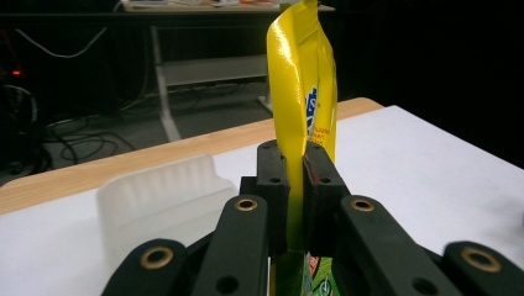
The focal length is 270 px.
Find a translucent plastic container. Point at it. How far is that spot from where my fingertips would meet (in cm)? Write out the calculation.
Where the fingertips would meet: pixel (284, 165), depth ≈ 11.4 cm
Translucent plastic container: pixel (162, 201), depth ≈ 31.5 cm
Forward = object depth - fingertip depth = 31.5 - 11.4 = 20.1 cm
Right of the fingertips ≈ -12.7 cm
Down from the fingertips ≈ 5.5 cm
Straight-line distance = √(forward² + right² + down²) = √(20.1² + (-12.7)² + 5.5²) = 24.4 cm
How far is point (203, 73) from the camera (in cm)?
173.2
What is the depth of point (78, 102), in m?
1.568
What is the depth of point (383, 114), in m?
0.628
